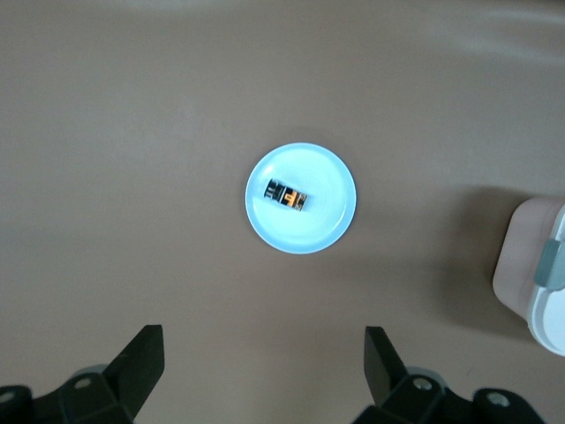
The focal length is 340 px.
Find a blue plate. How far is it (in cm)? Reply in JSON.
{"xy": [305, 167], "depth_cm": 58.5}
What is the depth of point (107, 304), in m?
0.623
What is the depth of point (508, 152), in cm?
58.1
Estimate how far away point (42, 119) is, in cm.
58.6
